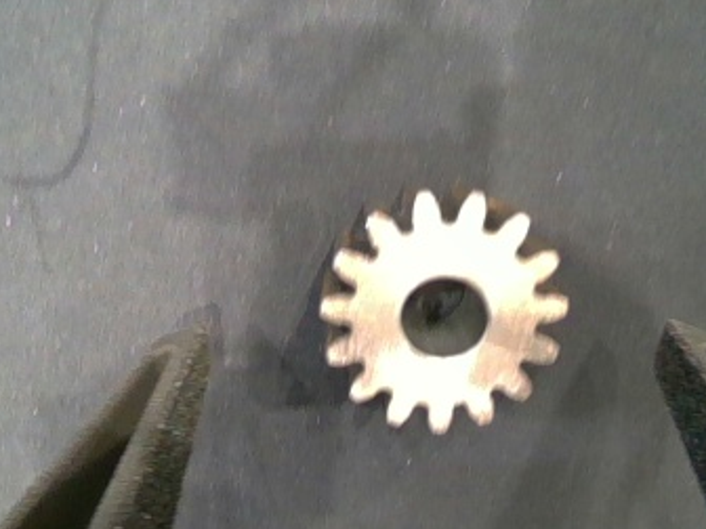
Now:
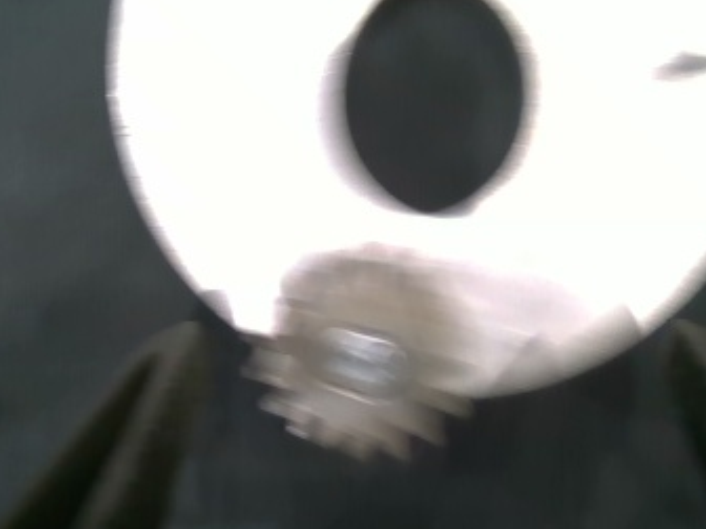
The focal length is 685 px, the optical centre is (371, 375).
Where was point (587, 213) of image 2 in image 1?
out of view
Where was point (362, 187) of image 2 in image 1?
out of view
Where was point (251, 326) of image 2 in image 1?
out of view
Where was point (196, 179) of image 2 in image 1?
out of view
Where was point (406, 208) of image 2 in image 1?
out of view
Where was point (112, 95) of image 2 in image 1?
out of view
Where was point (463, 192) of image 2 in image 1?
out of view
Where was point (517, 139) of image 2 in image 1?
out of view
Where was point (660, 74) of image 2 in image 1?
out of view
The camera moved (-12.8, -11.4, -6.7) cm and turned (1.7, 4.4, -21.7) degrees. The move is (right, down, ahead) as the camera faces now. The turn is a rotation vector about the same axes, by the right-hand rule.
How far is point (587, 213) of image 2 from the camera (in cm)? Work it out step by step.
Same point in image 1: out of view, so can't triangulate
Estimated depth ~ 15.0 cm
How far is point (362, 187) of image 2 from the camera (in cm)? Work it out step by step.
Same point in image 1: out of view, so can't triangulate
Estimated depth ~ 15.2 cm
